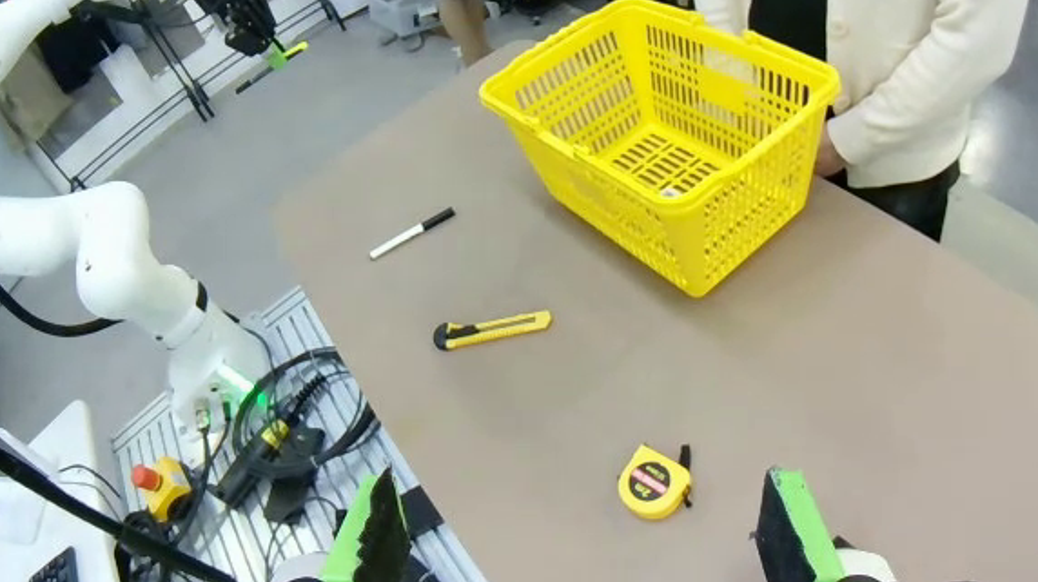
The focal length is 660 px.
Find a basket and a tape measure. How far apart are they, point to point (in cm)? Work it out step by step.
Basket: at (755, 191), depth: about 62.7 cm
Tape measure: at (652, 481), depth: about 57.5 cm
Offset in the image plane: about 29.0 cm
Depth offset = 62.7 - 57.5 = 5.2 cm
Total distance = sqrt(offset in the image plane^2 + depth offset^2) = sqrt(29.0^2 + 5.2^2) = 29.5 cm
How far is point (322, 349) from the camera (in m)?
1.011
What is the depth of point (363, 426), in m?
0.888
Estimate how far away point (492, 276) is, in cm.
82.3
